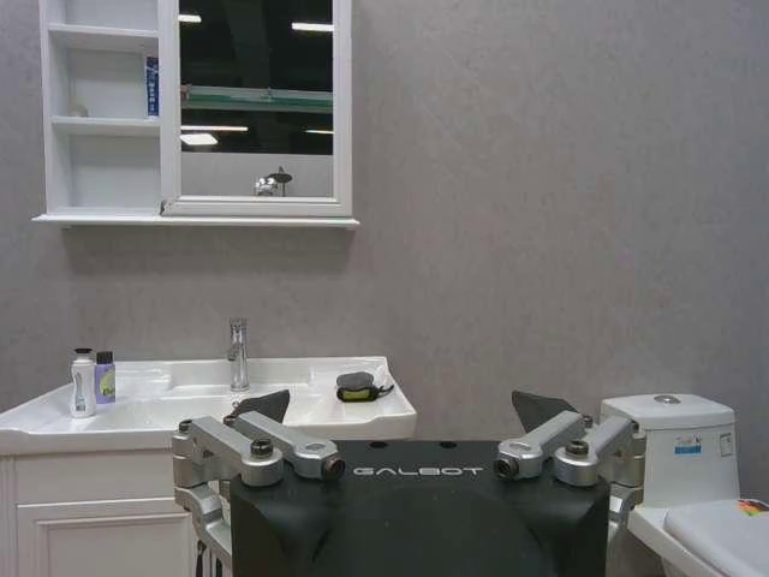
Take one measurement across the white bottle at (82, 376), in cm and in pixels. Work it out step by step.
Real size ≈ 14.1 cm
Edge pixels: (82, 349), (82, 417)
Size in the image = 417 − 349 = 68 px
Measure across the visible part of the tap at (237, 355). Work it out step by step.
Real size ≈ 18.8 cm
Edge pixels: (236, 318), (239, 390)
Size in the image = √((239 − 236)² + (390 − 318)²) = 72 px
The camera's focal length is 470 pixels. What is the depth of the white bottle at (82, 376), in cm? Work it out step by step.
Depth = focal length × real size / size in the image = 470 × 14.1 / 68 = 97.5 cm
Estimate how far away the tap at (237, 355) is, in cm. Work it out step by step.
Depth = focal length × real size / size in the image = 470 × 18.8 / 72 = 122.7 cm
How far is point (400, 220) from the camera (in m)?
1.283
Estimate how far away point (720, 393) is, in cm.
139.8
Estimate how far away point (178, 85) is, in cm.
112.8
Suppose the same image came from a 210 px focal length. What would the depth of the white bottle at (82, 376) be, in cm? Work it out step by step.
Depth = focal length × real size / size in the image = 210 × 14.1 / 68 = 43.5 cm
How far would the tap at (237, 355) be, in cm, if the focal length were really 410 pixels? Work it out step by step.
Depth = focal length × real size / size in the image = 410 × 18.8 / 72 = 107.1 cm
